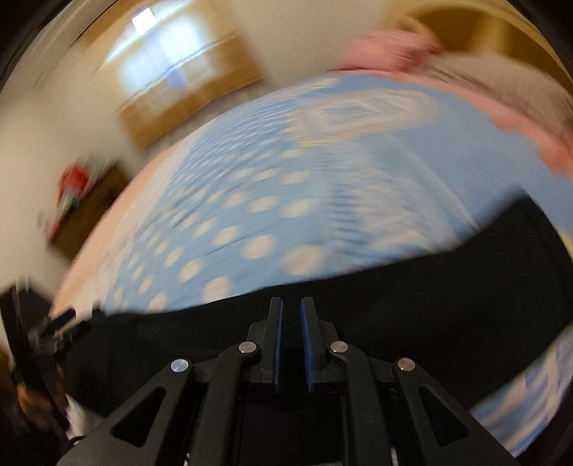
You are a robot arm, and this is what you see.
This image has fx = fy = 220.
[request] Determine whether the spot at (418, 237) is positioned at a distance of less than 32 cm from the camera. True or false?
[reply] True.
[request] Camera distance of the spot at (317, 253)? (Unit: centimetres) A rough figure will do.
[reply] 18 cm.
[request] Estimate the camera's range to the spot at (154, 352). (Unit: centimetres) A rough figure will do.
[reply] 16 cm.
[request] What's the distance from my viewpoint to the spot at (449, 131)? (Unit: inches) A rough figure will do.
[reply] 9 in.
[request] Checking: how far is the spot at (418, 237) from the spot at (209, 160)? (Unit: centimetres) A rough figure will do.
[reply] 51 cm.
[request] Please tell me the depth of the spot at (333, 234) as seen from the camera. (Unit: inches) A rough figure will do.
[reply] 7 in.
